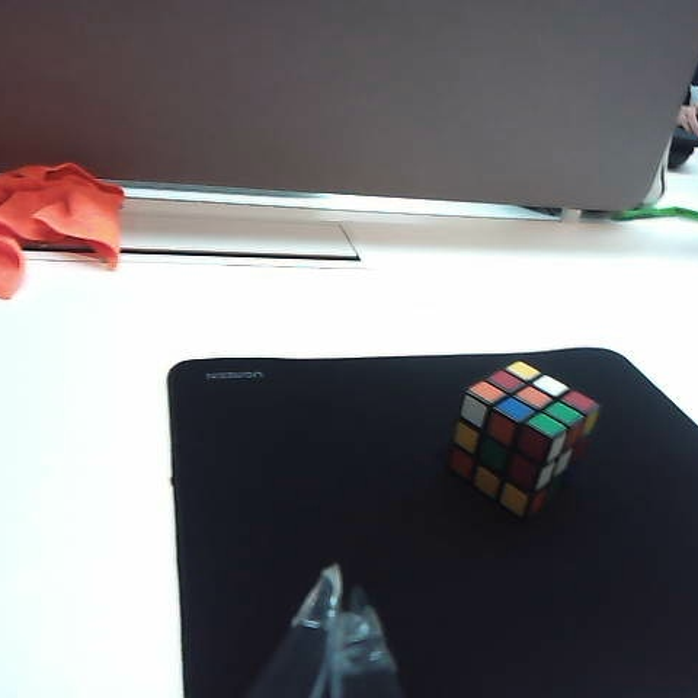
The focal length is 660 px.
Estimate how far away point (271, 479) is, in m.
0.36
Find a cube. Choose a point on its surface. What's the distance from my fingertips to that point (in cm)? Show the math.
Where the fingertips would meet: at (337, 615), depth ≈ 9.5 cm
Cube: at (524, 428), depth ≈ 34.8 cm
Ahead = object depth - fingertip depth = 34.8 - 9.5 = 25.3 cm
Right of the fingertips ≈ 7.4 cm
Down from the fingertips ≈ 0.3 cm
Distance = sqrt(ahead^2 + right^2 + down^2) = sqrt(25.3^2 + 7.4^2 + 0.3^2) = 26.4 cm
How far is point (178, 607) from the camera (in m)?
0.29
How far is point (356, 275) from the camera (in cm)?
61.0
